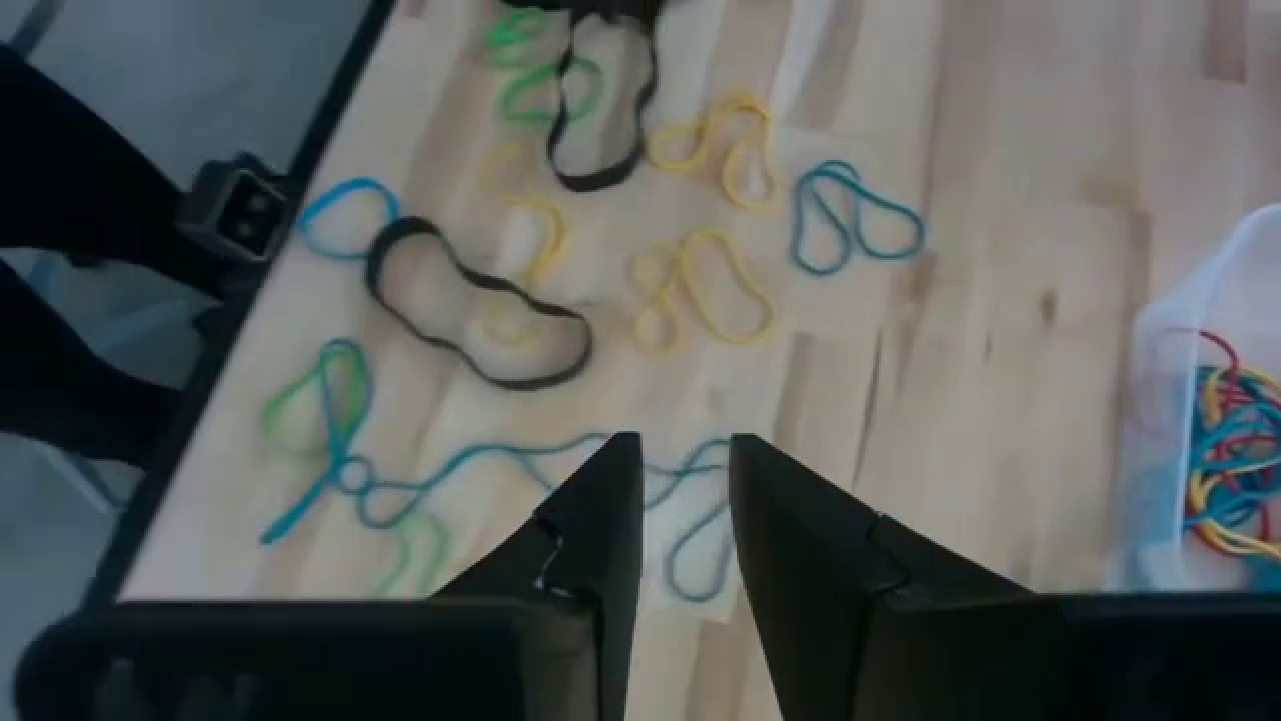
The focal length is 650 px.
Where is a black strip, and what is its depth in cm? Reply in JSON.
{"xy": [411, 227], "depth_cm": 39.8}
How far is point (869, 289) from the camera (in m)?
0.36
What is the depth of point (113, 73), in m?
1.62
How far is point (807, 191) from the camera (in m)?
0.38
